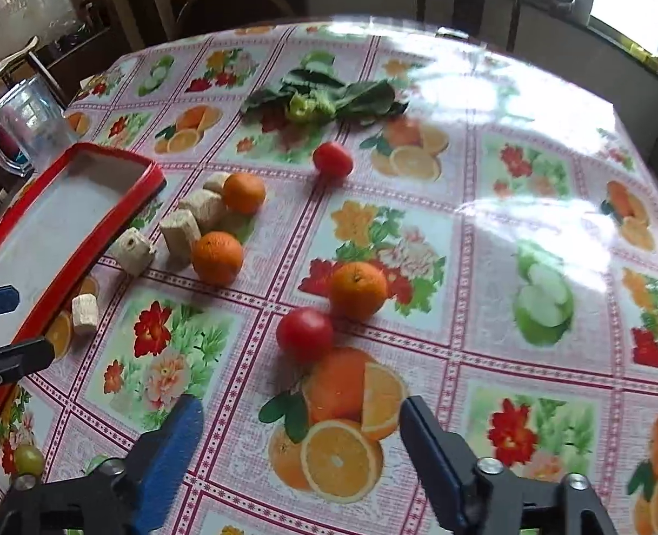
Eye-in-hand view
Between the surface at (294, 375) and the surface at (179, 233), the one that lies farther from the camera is the surface at (179, 233).
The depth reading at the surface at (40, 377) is 187 mm.
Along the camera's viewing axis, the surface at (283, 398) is 183 mm out.
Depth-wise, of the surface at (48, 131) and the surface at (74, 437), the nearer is the surface at (74, 437).
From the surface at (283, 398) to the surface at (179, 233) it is 135 mm.
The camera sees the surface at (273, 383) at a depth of 188 mm.
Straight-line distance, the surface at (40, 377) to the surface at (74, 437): 70 mm.
